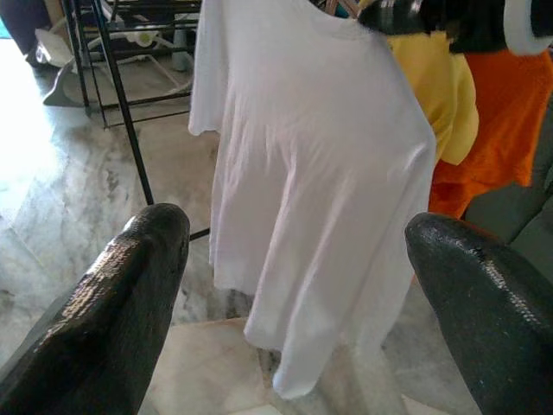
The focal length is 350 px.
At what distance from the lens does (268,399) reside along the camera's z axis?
737mm

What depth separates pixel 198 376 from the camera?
2.453ft

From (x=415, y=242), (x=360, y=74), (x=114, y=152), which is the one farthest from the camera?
(x=114, y=152)

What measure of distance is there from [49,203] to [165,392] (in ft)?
2.19

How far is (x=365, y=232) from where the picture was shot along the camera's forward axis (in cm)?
34.9

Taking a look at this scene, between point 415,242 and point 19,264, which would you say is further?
point 19,264

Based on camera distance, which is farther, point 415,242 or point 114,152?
point 114,152

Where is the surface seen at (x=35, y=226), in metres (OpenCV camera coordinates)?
(-0.675, 0.054, 0.961)

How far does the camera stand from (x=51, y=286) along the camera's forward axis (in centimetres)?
84.2

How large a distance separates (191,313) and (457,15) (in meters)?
0.80

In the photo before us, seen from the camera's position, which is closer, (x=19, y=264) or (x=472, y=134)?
(x=472, y=134)

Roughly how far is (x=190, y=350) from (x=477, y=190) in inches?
26.19

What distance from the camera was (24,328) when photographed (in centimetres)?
76.4

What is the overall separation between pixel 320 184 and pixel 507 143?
0.25 meters

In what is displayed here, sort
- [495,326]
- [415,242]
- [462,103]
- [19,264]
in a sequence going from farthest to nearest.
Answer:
[19,264] → [462,103] → [415,242] → [495,326]

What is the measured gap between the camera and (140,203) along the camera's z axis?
1081 mm

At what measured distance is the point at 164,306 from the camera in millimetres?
84

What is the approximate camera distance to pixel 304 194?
1.235 feet

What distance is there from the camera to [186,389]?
2.380 ft

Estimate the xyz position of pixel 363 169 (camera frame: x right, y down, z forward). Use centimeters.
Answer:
(7.8, -3.5, 32.3)

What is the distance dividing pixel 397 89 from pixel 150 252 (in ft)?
0.91

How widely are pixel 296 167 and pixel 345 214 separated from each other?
7.2 centimetres

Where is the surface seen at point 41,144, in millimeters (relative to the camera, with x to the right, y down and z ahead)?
(-827, -215, 1207)
